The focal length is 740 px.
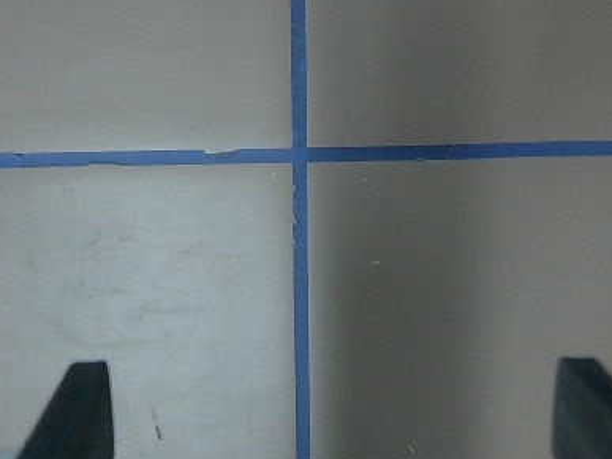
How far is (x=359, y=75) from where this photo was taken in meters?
0.488

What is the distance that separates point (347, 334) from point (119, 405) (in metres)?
0.170

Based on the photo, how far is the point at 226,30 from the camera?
48.2 cm

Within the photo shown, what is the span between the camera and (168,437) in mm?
534

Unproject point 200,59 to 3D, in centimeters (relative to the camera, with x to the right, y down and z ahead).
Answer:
(-7.1, -11.3, 48.6)

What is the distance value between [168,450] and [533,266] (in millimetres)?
288

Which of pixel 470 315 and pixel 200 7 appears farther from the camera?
pixel 470 315

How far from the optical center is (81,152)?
0.497 m

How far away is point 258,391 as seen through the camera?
527mm

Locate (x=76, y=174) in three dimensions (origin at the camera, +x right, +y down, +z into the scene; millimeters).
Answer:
(-157, -37, 499)

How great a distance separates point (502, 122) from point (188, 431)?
0.306 m

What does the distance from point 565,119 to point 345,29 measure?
157 millimetres

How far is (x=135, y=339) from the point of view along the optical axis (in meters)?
0.521

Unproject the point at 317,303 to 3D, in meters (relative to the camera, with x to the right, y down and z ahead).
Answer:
(0.007, 0.051, 0.516)

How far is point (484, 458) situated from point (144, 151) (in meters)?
0.321

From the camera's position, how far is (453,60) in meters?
0.486

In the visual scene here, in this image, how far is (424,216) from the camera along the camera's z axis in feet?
1.657

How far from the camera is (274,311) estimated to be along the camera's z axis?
0.517 m

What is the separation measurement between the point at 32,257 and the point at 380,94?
26.4 cm

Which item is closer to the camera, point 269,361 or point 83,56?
point 83,56

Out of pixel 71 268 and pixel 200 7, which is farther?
pixel 71 268
